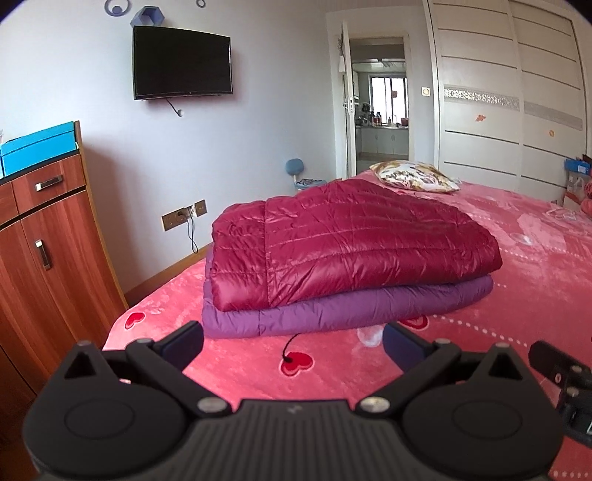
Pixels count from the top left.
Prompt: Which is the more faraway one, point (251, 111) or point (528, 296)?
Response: point (251, 111)

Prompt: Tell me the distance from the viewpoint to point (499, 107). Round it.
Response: 1.5 metres

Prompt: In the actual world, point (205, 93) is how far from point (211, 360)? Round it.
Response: 1.6 metres

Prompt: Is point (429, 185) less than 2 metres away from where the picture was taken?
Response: yes

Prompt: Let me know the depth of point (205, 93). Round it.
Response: 1.3 metres

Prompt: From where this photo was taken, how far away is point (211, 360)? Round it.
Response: 0.4 metres

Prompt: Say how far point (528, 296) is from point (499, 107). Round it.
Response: 2.1 metres

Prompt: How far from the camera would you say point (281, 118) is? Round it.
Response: 2.1 metres

